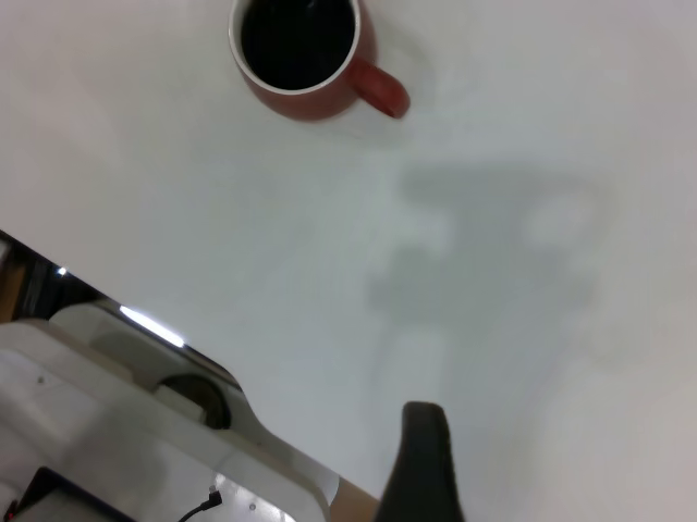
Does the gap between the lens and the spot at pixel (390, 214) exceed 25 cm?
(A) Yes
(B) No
(A)
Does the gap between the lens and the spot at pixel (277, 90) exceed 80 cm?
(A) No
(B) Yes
(A)
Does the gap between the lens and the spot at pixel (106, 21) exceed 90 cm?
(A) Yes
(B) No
(B)
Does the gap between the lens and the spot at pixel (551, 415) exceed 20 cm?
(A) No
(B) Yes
(B)
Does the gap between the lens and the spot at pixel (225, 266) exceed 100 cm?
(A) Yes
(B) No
(B)
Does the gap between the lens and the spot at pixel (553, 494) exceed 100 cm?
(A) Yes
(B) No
(B)
